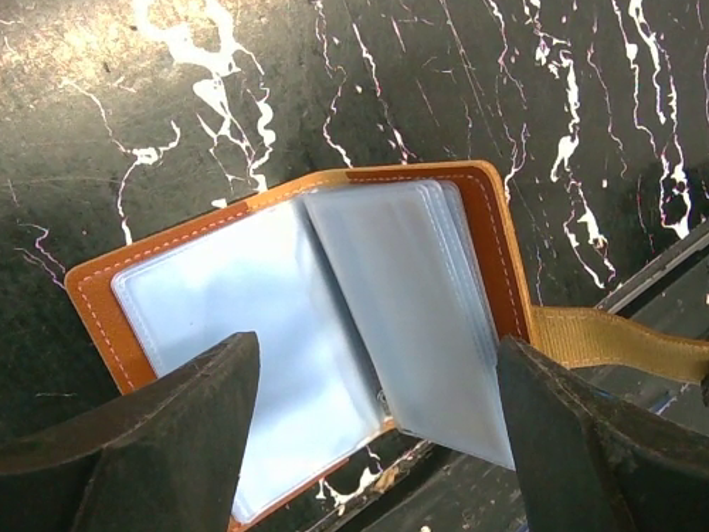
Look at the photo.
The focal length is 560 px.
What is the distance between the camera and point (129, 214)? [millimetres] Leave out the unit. 169
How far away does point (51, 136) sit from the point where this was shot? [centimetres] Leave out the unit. 15.7
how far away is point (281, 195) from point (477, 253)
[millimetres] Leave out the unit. 74
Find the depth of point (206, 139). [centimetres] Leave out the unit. 17.4
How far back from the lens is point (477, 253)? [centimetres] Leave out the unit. 14.1
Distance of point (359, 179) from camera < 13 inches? Yes.
